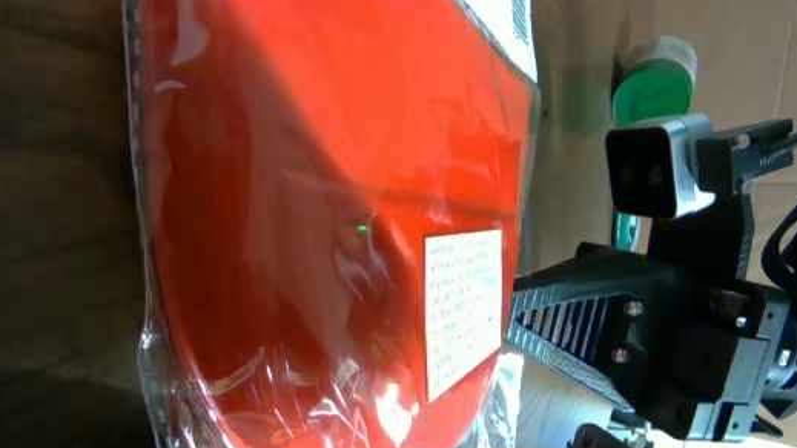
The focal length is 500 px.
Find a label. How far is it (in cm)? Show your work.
Pixel: (462, 256)
Endpoints: (463, 233), (463, 375)
Size in the image = 375 - 233 = 142 px
Physical size ~ 3.9 cm
Depth = focal length * physical size / size in the image = 500 * 3.9 / 142 = 13.7 cm
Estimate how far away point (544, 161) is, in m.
0.314
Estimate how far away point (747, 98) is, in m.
0.662
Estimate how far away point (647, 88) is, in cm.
44.8
